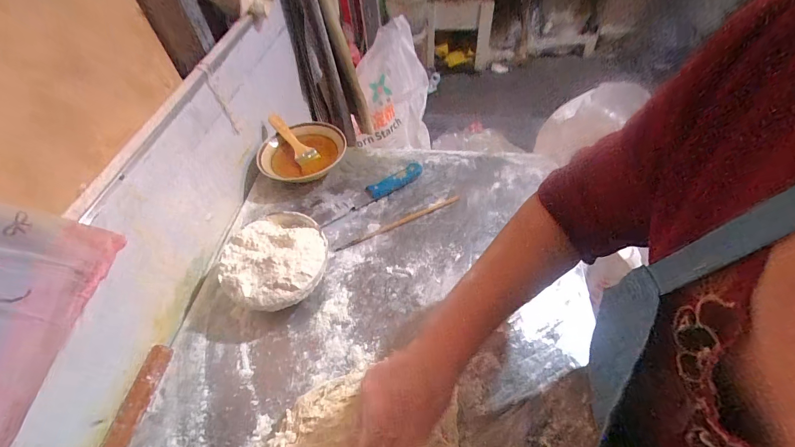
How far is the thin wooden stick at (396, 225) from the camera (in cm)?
61.4
